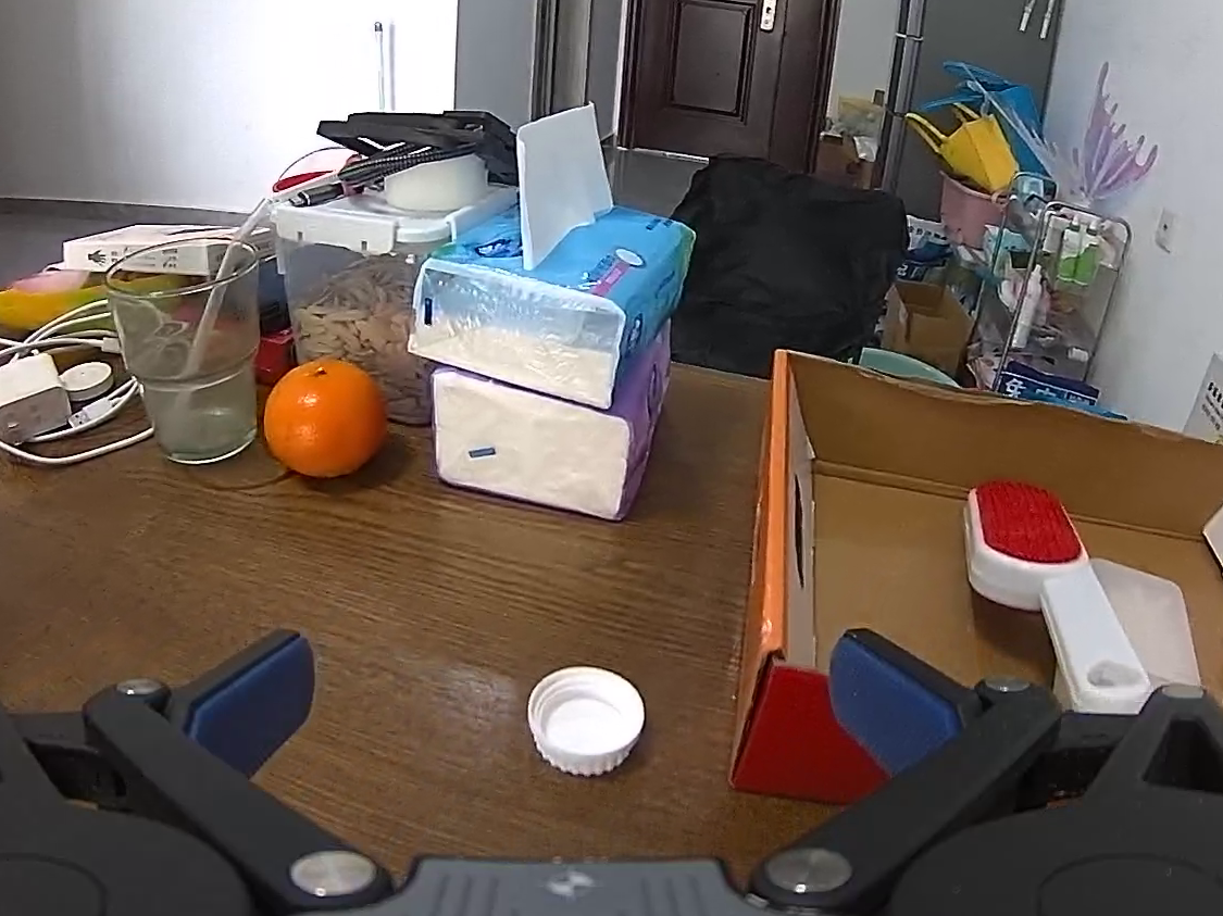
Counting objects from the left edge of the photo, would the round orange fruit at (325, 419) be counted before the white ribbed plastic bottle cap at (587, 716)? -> yes
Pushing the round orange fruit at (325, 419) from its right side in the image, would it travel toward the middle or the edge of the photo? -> the edge
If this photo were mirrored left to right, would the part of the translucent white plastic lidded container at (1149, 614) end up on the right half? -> no
